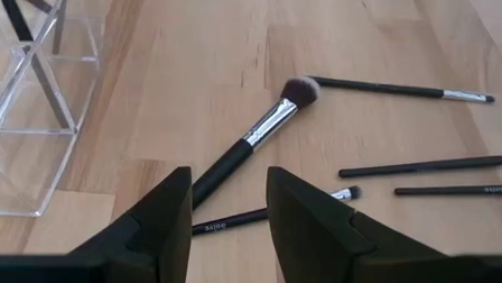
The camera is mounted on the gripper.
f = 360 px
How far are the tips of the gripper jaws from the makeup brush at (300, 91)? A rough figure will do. The fingertips are 15 centimeters from the makeup brush at (300, 91).
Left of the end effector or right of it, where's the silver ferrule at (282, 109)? My answer: right.
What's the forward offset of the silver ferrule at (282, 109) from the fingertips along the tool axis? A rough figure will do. The silver ferrule at (282, 109) is 13 centimeters ahead.
